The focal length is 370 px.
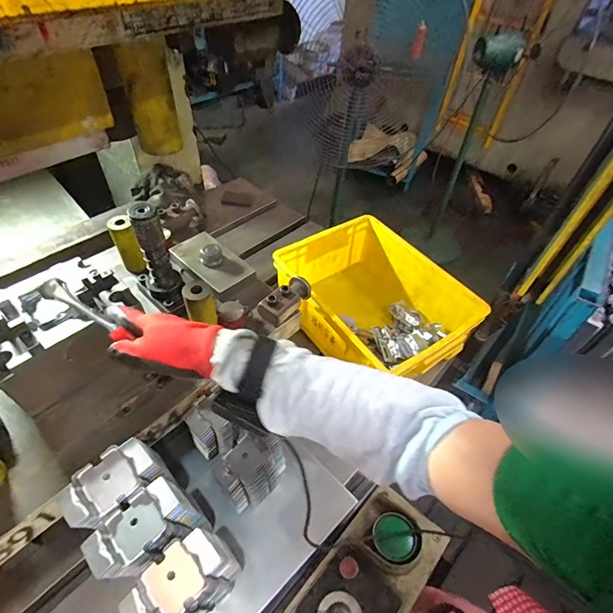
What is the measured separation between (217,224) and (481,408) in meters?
0.879

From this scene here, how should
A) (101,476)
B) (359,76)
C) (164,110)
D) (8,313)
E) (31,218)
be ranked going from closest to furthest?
1. (164,110)
2. (101,476)
3. (8,313)
4. (31,218)
5. (359,76)

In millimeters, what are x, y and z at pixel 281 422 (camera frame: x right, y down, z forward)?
(-25, 116, 371)

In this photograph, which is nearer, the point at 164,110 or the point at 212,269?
the point at 164,110

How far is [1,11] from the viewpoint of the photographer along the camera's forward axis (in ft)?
0.382

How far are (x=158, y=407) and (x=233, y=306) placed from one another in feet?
0.599

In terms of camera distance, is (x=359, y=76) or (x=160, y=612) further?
(x=359, y=76)

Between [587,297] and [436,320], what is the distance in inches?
10.88

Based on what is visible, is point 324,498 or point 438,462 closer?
point 438,462

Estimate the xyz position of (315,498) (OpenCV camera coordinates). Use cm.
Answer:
(1.7, 34.1, 66.0)

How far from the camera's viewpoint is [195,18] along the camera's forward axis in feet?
0.986

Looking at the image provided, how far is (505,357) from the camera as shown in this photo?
1676 millimetres

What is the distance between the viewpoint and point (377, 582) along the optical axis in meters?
0.600

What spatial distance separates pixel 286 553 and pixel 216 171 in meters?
1.982

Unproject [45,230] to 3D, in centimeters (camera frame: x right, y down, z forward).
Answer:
(-74.4, -21.6, 106.2)

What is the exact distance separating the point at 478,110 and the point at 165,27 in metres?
2.702

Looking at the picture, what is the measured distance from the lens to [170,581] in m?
0.361

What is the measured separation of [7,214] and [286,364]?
1.148 m

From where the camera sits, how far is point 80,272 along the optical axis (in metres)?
0.530

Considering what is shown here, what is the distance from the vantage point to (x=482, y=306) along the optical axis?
67.6 centimetres

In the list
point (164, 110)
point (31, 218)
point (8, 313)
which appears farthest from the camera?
point (31, 218)

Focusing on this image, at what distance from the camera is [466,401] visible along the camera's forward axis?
1042mm

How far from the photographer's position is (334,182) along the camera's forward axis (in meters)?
2.082
